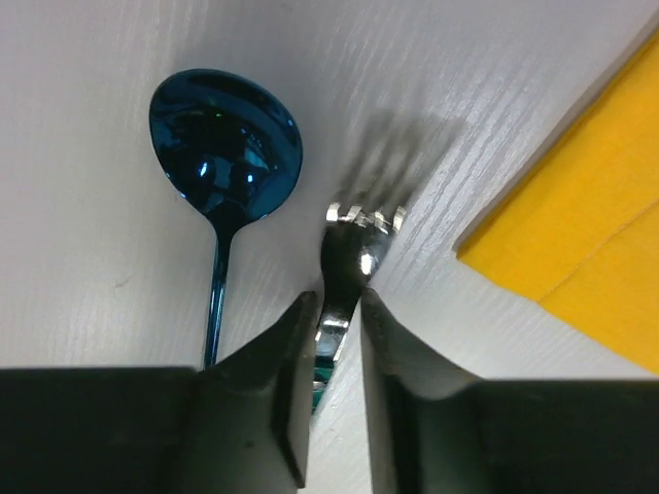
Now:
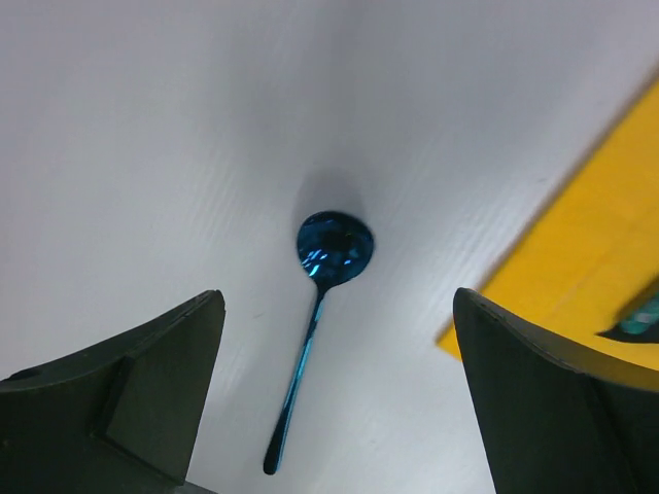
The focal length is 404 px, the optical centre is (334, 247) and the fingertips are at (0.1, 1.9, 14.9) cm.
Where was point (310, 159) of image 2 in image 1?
out of view
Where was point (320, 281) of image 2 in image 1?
[215, 217]
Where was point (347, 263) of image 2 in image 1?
[252, 181]
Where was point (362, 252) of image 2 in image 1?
[275, 156]
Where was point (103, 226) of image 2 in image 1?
out of view
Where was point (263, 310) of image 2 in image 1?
[129, 273]
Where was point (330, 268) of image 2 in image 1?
[215, 191]
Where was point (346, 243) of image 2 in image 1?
[233, 139]
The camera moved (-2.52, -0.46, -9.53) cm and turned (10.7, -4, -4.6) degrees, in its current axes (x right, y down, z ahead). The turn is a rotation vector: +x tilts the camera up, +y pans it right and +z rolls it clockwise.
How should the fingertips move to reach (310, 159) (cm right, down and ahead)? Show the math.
Same point in image 1: out of view, so can't triangulate
Estimated depth ≈ 20.1 cm
Right of the camera = (x - centre x) · depth / focal length = (310 - 334) · 20.1 / 404 = -1.2 cm
Down from the camera = (y - centre y) · depth / focal length = (159 - 247) · 20.1 / 404 = -4.4 cm
From the fingertips = (right, down, depth) - fingertips = (-1.2, -4.4, 20.1) - (0.1, 1.9, 14.9) = (-1.3, -6.3, 5.2) cm
Between the fingers? no
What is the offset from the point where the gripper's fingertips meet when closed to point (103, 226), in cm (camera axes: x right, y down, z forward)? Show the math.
Same point in image 1: out of view, so can't triangulate
Estimated depth ≈ 22.5 cm
Right of the camera = (x - centre x) · depth / focal length = (103 - 334) · 22.5 / 404 = -12.9 cm
Down from the camera = (y - centre y) · depth / focal length = (226 - 247) · 22.5 / 404 = -1.2 cm
From the fingertips = (right, down, depth) - fingertips = (-12.9, -1.2, 22.5) - (0.1, 1.9, 14.9) = (-13.0, -3.1, 7.6) cm
Between the fingers? no
